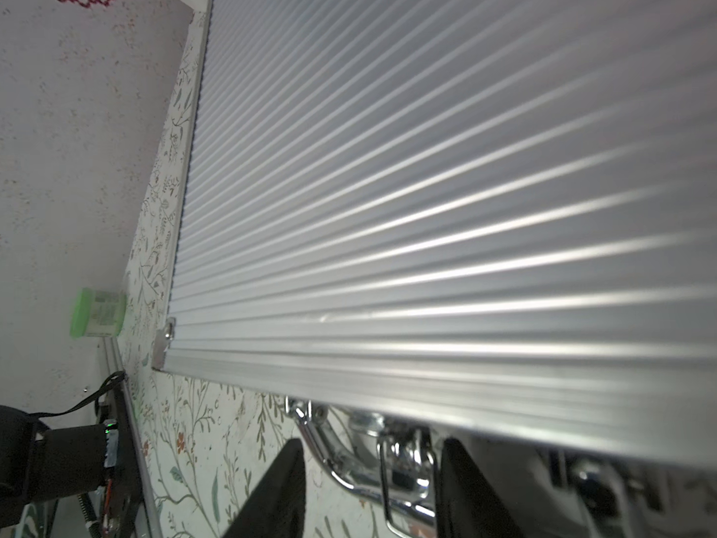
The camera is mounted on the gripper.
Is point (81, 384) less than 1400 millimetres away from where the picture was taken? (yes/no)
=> Yes
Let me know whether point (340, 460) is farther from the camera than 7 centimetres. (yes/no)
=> Yes
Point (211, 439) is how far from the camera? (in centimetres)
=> Approximately 23.6 centimetres.
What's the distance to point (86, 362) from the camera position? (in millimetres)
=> Point (86, 362) sits about 638 millimetres away.
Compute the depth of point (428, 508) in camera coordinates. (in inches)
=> Roughly 4.1 inches from the viewpoint.
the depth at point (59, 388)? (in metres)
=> That's 0.622 metres.
